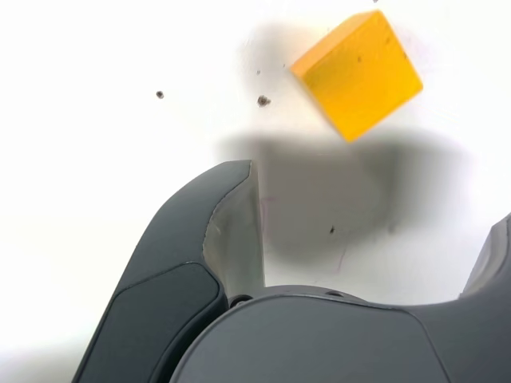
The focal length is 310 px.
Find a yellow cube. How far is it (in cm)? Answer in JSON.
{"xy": [357, 72], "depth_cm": 13.4}
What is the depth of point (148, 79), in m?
0.17
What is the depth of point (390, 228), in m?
0.22
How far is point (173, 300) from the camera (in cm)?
6.7
